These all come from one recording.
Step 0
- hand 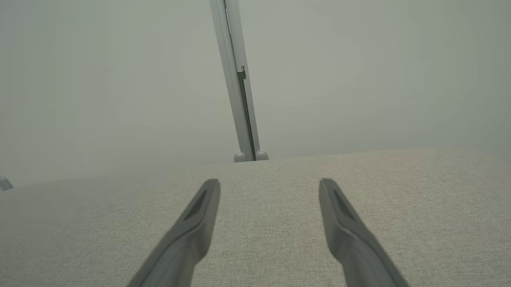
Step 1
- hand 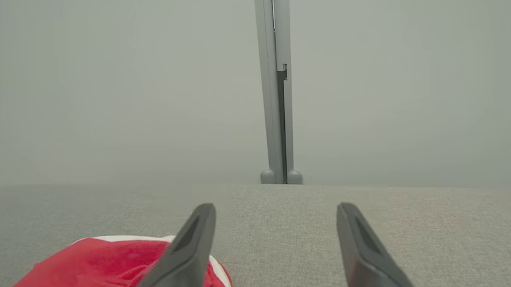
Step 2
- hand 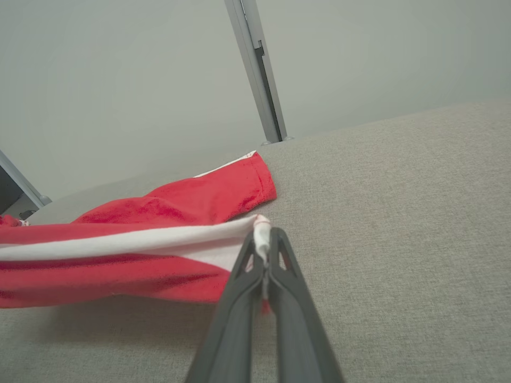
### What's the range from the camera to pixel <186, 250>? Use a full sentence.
Pixel <186, 250> sits 5.6 inches from the camera.

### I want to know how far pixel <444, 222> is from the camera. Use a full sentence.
The range from the camera to pixel <444, 222> is 8.9 inches.

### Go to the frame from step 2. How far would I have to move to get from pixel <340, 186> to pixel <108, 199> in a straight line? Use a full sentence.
The vector from pixel <340, 186> to pixel <108, 199> has a length of 16.4 inches.

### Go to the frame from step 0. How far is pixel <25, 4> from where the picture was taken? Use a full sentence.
The camera is separated from pixel <25, 4> by 27.3 inches.

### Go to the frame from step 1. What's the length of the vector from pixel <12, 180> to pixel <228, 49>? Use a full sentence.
A straight line from pixel <12, 180> to pixel <228, 49> would be 33.9 inches long.

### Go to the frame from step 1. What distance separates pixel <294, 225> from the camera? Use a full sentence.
Pixel <294, 225> lies at roughly 13.6 inches from the camera.

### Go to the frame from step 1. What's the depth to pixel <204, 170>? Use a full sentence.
The depth of pixel <204, 170> is 33.5 inches.

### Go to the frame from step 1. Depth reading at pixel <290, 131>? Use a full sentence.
The estimated depth of pixel <290, 131> from the camera is 29.8 inches.

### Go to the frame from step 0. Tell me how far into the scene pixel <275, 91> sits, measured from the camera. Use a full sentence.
The distance from the camera to pixel <275, 91> is 28.4 inches.

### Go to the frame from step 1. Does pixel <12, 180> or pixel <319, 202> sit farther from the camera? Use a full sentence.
Checking pixel <12, 180> against pixel <319, 202>, the farther from the camera turns out to be pixel <12, 180>.

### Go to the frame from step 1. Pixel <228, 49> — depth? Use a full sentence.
Along the camera's viewing axis, pixel <228, 49> is 28.2 inches out.

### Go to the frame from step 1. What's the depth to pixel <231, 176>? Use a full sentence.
The camera sees pixel <231, 176> at a depth of 33.1 inches.

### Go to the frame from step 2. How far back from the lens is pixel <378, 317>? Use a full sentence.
Pixel <378, 317> has a depth from the camera of 7.1 inches.

